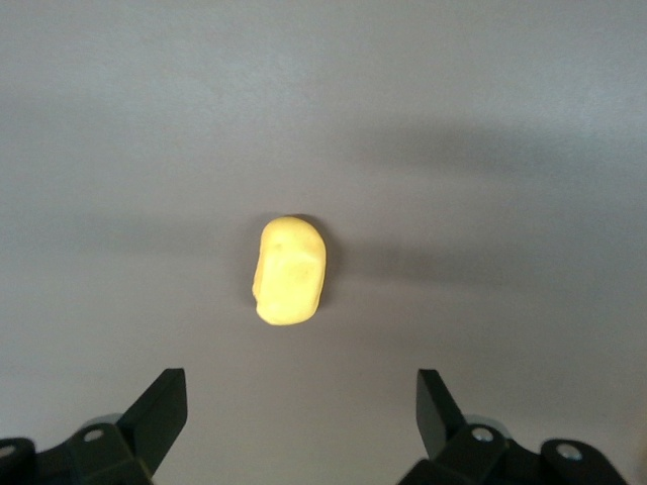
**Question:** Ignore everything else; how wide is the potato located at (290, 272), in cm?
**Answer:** 5.3 cm wide.

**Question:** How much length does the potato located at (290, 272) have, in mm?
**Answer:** Roughly 87 mm.

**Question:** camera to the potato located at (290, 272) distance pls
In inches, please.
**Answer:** Approximately 11.7 in.

